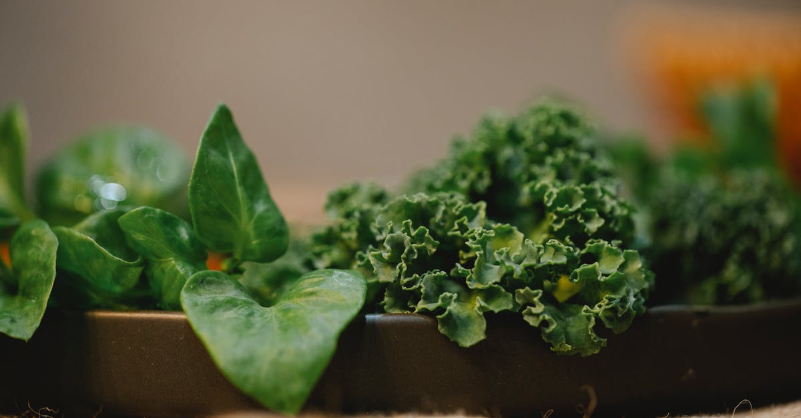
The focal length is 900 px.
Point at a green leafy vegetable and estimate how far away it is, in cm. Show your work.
Pixel: (498, 236)
Endpoints: (313, 236), (633, 236)
Span in the image = 633 - 313 = 320 px
Actual span ~ 10.0 cm
Distance = focal length * actual span / span in the image = 900 * 10.0 / 320 = 28.1 cm
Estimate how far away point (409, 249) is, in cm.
27.0
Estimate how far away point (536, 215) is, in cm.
29.9
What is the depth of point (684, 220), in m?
0.357
